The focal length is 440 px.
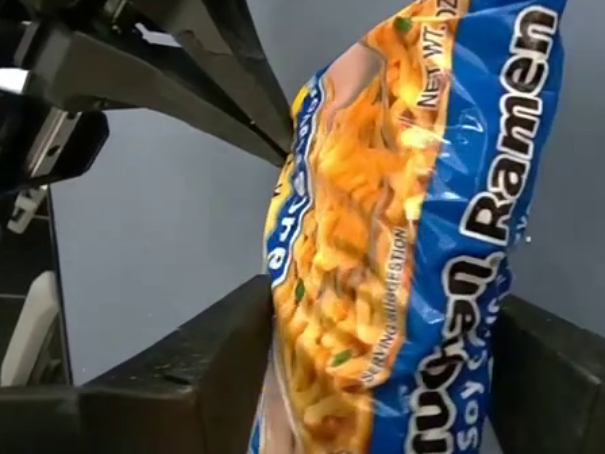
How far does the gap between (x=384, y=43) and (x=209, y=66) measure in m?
0.079

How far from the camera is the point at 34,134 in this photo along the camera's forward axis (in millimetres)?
180

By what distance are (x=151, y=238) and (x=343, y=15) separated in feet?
0.582

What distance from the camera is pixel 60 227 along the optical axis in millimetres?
442

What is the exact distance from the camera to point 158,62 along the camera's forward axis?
15.1 cm

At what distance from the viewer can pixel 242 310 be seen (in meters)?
0.086

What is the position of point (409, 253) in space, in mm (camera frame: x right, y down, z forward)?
(17, 4, 69)

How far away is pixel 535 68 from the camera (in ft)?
0.221

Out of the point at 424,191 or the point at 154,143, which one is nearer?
the point at 424,191

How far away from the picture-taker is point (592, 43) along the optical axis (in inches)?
4.16

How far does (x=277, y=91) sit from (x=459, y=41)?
0.302ft

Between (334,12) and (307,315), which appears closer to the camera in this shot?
(307,315)

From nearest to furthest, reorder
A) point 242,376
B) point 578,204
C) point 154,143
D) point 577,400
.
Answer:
point 577,400 < point 242,376 < point 578,204 < point 154,143

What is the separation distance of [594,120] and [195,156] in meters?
0.201

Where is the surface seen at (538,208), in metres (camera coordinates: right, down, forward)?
(0.062, -0.005, 0.111)

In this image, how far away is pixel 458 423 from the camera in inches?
2.74

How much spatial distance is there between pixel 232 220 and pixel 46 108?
0.288 ft

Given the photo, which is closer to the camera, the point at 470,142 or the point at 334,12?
the point at 470,142

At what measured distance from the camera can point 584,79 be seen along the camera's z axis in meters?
0.106

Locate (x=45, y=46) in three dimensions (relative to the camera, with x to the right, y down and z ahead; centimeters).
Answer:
(-8.6, -6.1, 15.3)

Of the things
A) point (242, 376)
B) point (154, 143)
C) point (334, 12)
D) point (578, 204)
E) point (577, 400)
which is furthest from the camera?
point (154, 143)

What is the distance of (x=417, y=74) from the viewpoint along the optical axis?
7.6cm
